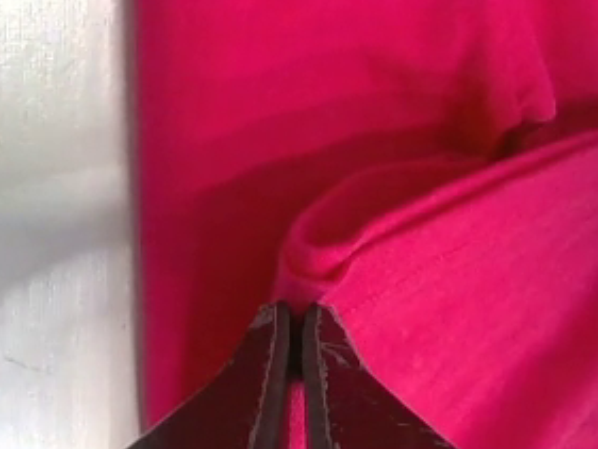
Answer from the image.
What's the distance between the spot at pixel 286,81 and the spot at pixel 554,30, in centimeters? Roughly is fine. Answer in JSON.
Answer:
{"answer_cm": 9}
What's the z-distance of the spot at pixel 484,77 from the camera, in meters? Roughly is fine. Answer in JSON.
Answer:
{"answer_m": 0.21}
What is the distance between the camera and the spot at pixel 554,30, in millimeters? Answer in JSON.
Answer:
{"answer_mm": 231}
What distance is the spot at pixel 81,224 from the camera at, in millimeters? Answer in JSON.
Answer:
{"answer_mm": 155}
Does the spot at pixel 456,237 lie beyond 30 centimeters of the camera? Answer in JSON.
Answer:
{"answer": false}
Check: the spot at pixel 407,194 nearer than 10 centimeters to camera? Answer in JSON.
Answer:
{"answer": false}
